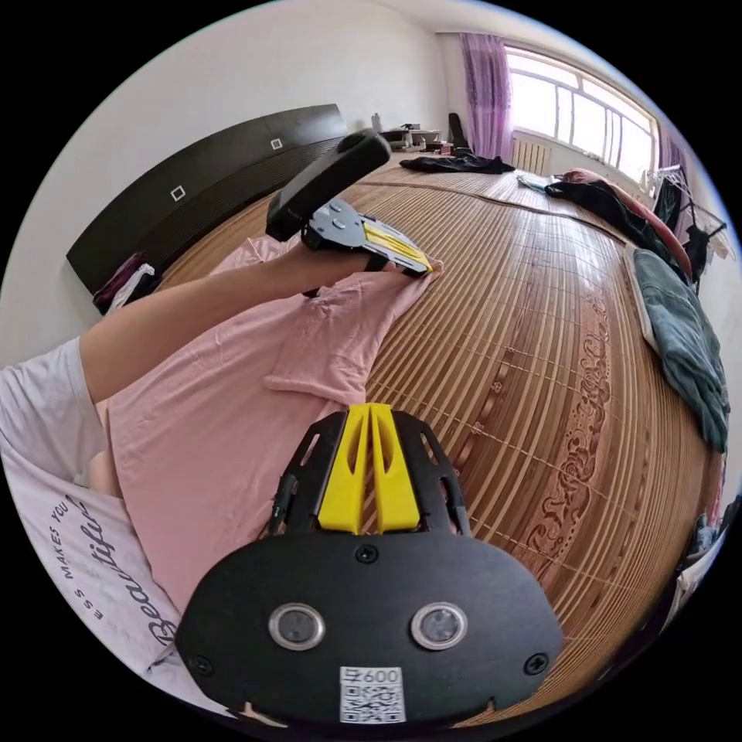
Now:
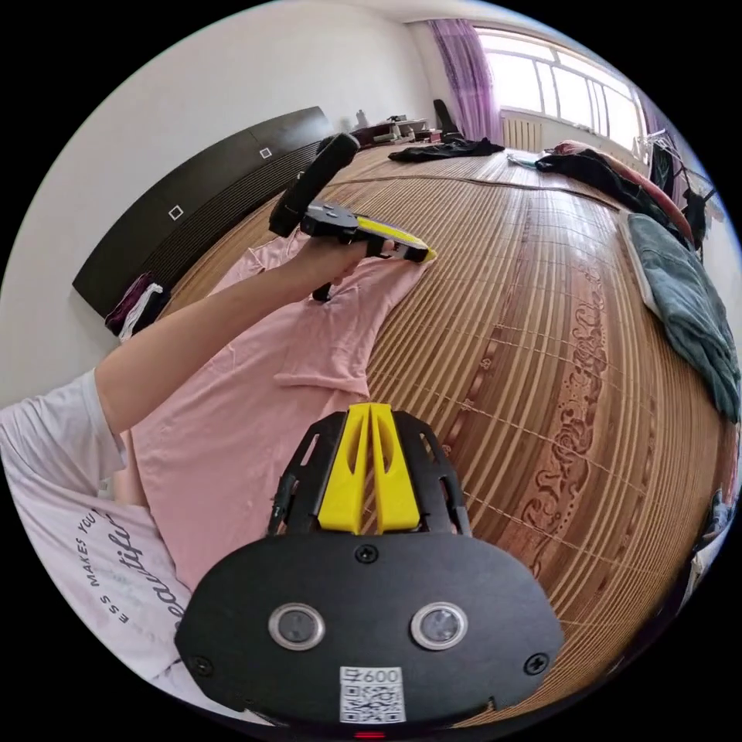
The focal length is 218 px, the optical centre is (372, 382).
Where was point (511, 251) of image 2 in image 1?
[521, 274]
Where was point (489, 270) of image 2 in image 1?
[500, 290]
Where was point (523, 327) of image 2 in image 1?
[534, 353]
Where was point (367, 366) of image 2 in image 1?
[369, 378]
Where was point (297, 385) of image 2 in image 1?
[290, 391]
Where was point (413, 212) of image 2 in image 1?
[422, 222]
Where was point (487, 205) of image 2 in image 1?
[497, 224]
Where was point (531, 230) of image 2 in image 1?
[541, 255]
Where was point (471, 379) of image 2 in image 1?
[482, 401]
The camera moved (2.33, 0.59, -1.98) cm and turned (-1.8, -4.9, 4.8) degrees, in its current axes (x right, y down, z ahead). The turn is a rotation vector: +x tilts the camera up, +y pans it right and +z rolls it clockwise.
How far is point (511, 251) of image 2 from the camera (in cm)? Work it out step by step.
In image 1: (521, 274)
Lens distortion: too large to triangulate
Depth ≈ 25.7 cm
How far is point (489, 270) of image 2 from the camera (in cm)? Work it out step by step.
In image 1: (500, 290)
Lens distortion: too large to triangulate
Depth ≈ 25.4 cm
